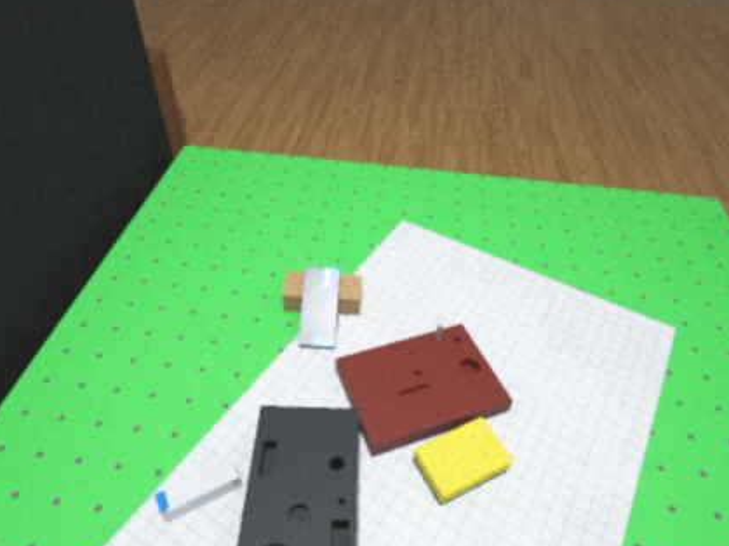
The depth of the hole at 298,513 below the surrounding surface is 0.009 metres.
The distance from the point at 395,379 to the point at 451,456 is 0.108 metres.
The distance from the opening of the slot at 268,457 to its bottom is 0.016 metres.
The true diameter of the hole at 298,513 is 0.018 metres.
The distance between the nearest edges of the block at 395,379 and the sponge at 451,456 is 0.007 metres.
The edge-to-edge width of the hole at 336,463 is 0.015 metres.
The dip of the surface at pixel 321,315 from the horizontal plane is 29°.
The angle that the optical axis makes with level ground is 44°.
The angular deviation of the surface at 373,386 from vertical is 90°.
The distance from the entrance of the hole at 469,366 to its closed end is 0.014 metres.
